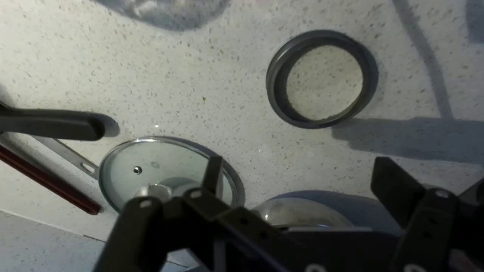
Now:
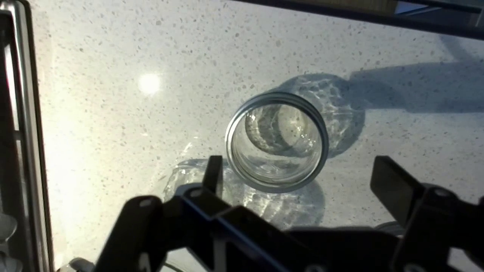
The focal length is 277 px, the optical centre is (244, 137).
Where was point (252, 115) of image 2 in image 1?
out of view
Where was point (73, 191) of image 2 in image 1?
out of view
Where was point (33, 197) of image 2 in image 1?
out of view
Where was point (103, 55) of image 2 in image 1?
out of view
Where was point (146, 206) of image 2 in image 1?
on the gripper
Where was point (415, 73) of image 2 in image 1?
out of view
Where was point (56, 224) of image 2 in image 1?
out of view
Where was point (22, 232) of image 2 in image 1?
out of view
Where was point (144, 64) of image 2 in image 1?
out of view
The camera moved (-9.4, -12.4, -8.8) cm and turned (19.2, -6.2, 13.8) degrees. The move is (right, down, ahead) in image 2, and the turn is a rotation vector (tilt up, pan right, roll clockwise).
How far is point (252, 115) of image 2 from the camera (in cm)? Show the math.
Match in image 1: out of view, so can't triangulate
Depth ≈ 29.5 cm
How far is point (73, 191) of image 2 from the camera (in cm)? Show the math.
Match in image 1: out of view, so can't triangulate
Depth ≈ 34.2 cm
